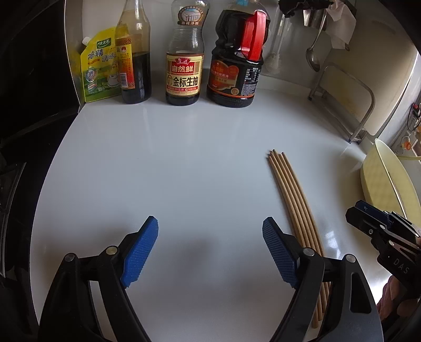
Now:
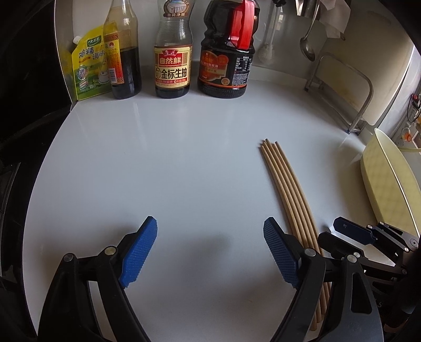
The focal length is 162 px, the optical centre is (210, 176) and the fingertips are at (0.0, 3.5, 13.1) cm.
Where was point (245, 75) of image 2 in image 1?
[253, 85]
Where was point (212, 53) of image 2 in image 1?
[223, 63]
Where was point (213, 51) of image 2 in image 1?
[224, 61]
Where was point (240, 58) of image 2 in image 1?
[249, 69]
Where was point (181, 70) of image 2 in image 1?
[192, 78]
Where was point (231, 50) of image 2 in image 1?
[241, 61]
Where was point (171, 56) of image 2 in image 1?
[184, 65]
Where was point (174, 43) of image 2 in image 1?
[187, 50]
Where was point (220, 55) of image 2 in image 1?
[231, 65]
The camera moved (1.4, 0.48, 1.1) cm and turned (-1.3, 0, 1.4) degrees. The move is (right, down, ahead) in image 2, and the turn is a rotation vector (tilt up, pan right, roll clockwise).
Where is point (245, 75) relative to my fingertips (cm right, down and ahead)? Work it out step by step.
In image 1: (253, 85)
Lens distortion: too large to triangulate
Depth ≈ 25.0 cm
Right of the camera ≈ 6.4 cm
Down from the camera ≈ -18.5 cm
From the fingertips = (right, down, depth) − fingertips = (6.4, -18.5, 25.0) − (0.0, 3.5, 13.1) = (6.4, -22.0, 11.9) cm
Would the fingertips close on that exact spot? no
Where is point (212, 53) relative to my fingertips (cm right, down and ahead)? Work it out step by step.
In image 1: (223, 63)
Lens distortion: too large to triangulate
Depth ≈ 21.2 cm
Right of the camera ≈ 0.3 cm
Down from the camera ≈ -20.4 cm
From the fingertips = (right, down, depth) − fingertips = (0.3, -20.4, 21.2) − (0.0, 3.5, 13.1) = (0.3, -23.9, 8.1) cm
Would the fingertips close on that exact spot? no
